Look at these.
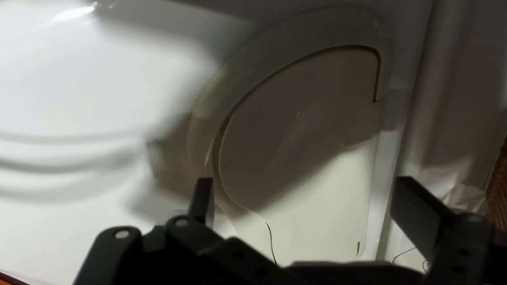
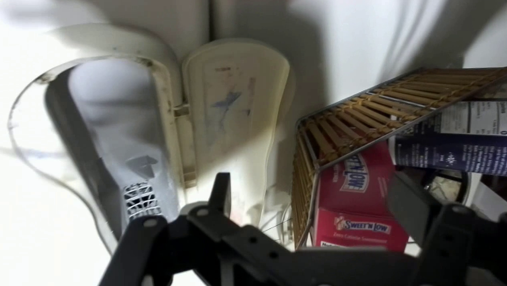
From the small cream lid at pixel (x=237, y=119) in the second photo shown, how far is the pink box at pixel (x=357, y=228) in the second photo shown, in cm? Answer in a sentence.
The distance is about 15.3 cm.
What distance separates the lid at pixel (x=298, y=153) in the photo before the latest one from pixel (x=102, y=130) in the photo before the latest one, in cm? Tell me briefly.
Somewhere around 12.0 cm.
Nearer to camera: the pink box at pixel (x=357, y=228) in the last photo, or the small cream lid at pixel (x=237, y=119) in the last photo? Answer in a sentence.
That would be the pink box.
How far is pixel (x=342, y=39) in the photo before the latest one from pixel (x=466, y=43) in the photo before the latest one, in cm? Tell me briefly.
10.7 cm
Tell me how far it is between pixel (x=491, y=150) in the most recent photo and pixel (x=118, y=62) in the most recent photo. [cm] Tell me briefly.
roughly 34.7 cm
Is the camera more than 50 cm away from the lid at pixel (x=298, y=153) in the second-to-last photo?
nope
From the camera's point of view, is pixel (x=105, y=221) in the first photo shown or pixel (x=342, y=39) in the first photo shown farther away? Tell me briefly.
Probably pixel (x=105, y=221) in the first photo shown.
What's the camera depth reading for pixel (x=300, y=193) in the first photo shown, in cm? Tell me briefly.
Roughly 25.5 cm.
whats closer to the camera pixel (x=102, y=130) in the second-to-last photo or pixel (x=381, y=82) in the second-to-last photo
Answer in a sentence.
That's pixel (x=102, y=130) in the second-to-last photo.
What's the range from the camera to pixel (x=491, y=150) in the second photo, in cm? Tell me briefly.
Approximately 29.3 cm.
